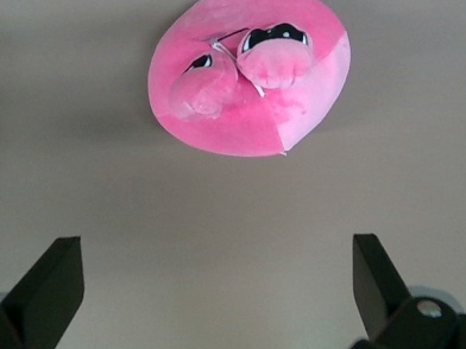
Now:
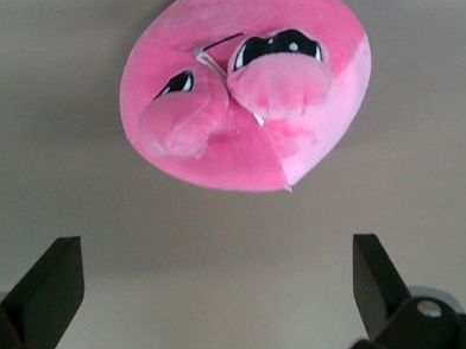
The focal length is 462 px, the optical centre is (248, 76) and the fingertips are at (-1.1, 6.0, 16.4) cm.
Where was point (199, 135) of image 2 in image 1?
[217, 98]
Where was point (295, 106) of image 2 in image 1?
[287, 76]
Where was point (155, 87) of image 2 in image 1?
[180, 69]
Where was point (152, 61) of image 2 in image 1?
[176, 50]
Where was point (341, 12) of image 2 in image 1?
[326, 13]
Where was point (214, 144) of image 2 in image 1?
[226, 112]
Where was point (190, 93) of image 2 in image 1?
[210, 68]
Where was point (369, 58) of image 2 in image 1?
[348, 51]
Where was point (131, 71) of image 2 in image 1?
[158, 60]
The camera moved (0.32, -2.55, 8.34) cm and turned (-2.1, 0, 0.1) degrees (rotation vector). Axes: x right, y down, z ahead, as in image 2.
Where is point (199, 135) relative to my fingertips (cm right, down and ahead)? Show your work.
In image 1: (217, 98)
Lens distortion: small
With the camera's turn undone = (217, 98) rotated by (2.1, 0, -0.1) degrees = (217, 81)
Disparity in y = 81 − 135 = -54 px
Pixels from centre = 81 − 76 = 5 px
Depth = (focal length × move down − pixels from centre × move ahead) / disparity = (462 × (-2.55) − 5 × 8.34) / (-54) = (-1178.1 − 41.7) / (-54) = -1219.8 / (-54) = 22.6 cm
Right of the camera = (x − centre x) × depth / focal length = (199 − 248) × 22.6 / 462 = -2.4 cm
Down from the camera = (y − centre y) × depth / focal length = (135 − 76) × 22.6 / 462 = 2.9 cm
Offset = (right, down, depth) − fingertips = (-2.4, 2.9, 22.6) − (-1.1, 6.0, 16.4) = (-1.3, -3.1, 6.2) cm
Between the fingers? no
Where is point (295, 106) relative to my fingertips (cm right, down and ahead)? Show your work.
In image 1: (287, 76)
Lens distortion: small
With the camera's turn undone = (287, 76) rotated by (2.1, 0, -0.1) degrees = (287, 59)
Disparity in y = 59 − 106 = -47 px
Pixels from centre = 59 − 76 = -17 px
Depth = (focal length × move down − pixels from centre × move ahead) / disparity = (462 × (-2.55) − (-17) × 8.34) / (-47) = (-1178.1 − (-141.78)) / (-47) = -1036.32 / (-47) = 22.0 cm
Right of the camera = (x − centre x) × depth / focal length = (295 − 248) × 22.0 / 462 = 2.2 cm
Down from the camera = (y − centre y) × depth / focal length = (106 − 76) × 22.0 / 462 = 1.4 cm
Offset = (right, down, depth) − fingertips = (2.2, 1.4, 22.0) − (-1.1, 6.0, 16.4) = (3.3, -4.6, 5.6) cm
Between the fingers? no
